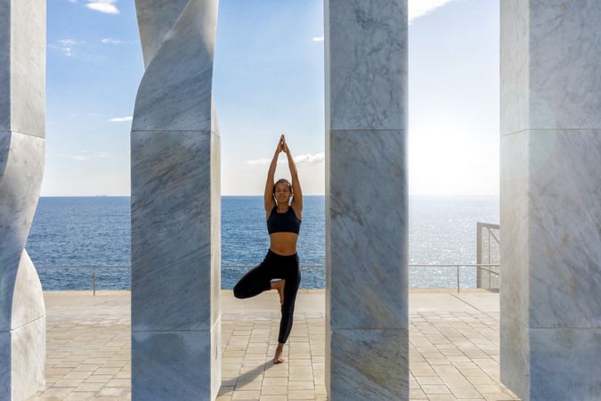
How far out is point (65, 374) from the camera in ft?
17.0

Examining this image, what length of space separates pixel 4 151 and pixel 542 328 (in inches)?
211

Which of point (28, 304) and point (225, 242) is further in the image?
point (225, 242)

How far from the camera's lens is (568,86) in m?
4.37

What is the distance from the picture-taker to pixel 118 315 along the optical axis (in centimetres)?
758

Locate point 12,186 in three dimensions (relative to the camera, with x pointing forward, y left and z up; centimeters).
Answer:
(460, 285, 14)

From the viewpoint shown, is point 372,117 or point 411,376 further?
point 411,376

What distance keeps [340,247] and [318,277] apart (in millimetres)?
44447

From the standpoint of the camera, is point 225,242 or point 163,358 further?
point 225,242

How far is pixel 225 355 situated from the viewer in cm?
575

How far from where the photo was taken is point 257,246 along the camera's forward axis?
209ft

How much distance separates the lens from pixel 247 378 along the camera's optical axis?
5055 millimetres

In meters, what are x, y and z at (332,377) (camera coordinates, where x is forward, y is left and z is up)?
(4.29, -0.30, -1.63)

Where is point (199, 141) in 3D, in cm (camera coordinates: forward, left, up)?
(431, 93, 55)

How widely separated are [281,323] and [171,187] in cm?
221

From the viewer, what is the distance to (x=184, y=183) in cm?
433

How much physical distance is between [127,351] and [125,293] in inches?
139

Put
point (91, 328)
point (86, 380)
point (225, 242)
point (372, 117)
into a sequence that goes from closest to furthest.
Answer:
1. point (372, 117)
2. point (86, 380)
3. point (91, 328)
4. point (225, 242)

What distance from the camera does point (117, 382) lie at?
4949 millimetres

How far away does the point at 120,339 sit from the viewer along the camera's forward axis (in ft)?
20.9

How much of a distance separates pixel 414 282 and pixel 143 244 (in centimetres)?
5368

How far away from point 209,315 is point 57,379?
7.05 feet

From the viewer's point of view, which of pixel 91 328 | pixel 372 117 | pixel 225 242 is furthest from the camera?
pixel 225 242
